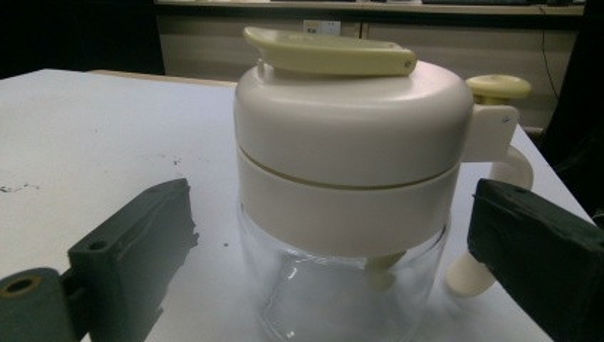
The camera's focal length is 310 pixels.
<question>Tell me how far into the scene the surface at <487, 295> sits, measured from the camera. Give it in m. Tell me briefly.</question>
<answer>0.167 m or so.</answer>
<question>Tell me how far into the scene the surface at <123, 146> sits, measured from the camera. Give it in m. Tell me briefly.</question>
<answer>0.312 m or so.</answer>
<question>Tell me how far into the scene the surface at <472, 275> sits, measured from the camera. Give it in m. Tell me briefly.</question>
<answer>0.148 m or so.</answer>
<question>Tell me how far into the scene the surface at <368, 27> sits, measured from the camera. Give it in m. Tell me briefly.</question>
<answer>1.403 m or so.</answer>
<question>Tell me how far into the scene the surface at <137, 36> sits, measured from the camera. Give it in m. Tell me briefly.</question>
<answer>1.298 m or so.</answer>
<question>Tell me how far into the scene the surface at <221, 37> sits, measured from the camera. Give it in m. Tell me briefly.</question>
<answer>1.539 m or so.</answer>
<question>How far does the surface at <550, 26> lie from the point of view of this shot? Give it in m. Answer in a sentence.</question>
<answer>It's roughly 1.185 m from the lens.</answer>
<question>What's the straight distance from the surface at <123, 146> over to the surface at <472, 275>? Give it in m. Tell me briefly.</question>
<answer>~0.319 m</answer>
